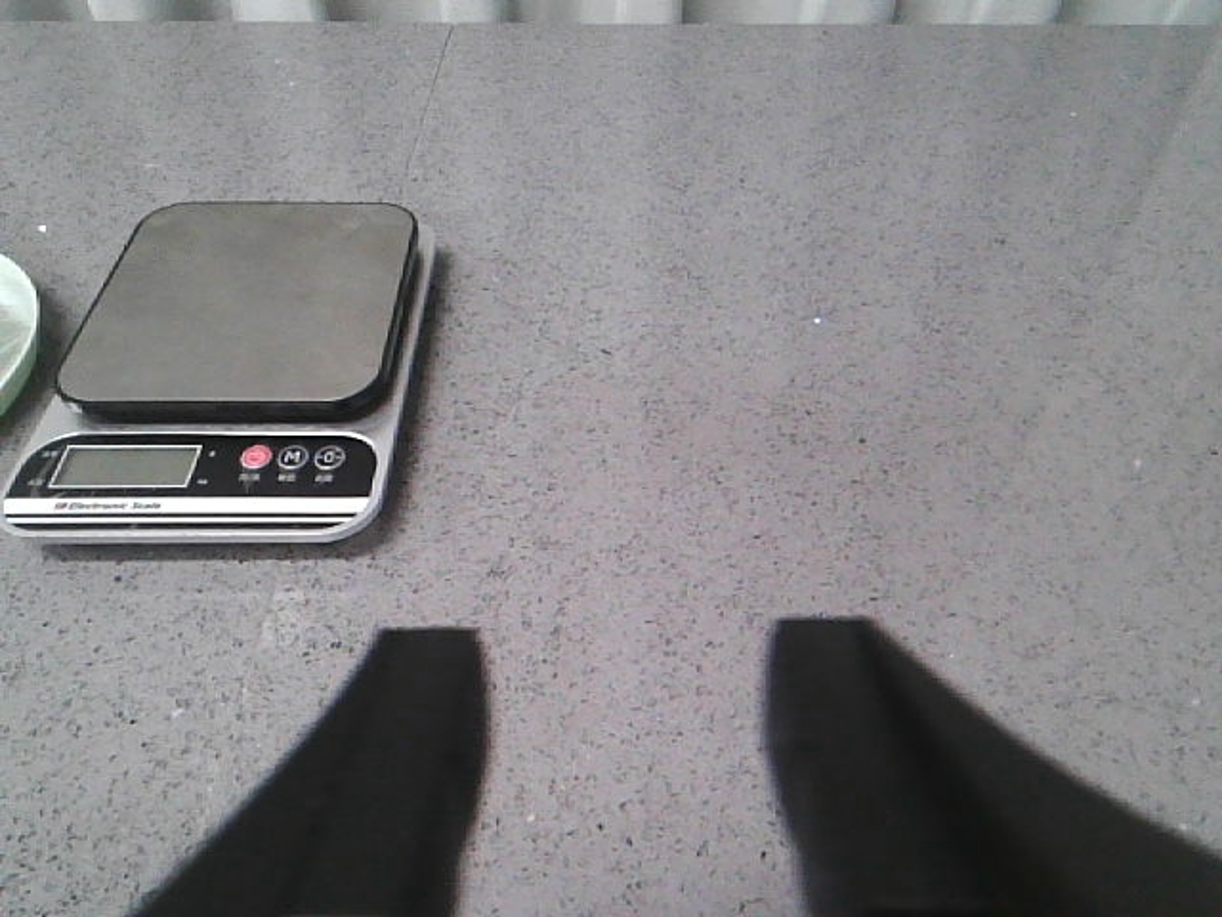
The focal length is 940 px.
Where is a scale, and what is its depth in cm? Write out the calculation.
Position in the image: (226, 409)
Opposite edges: (60, 372), (409, 372)
Size in the image = 409 - 60 = 349 px
Real size ≈ 14.1 cm
Depth = focal length · real size / size in the image = 940 · 14.1 / 349 = 38.0 cm
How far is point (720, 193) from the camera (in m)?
0.546
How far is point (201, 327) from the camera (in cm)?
41.2
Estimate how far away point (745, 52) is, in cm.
66.7
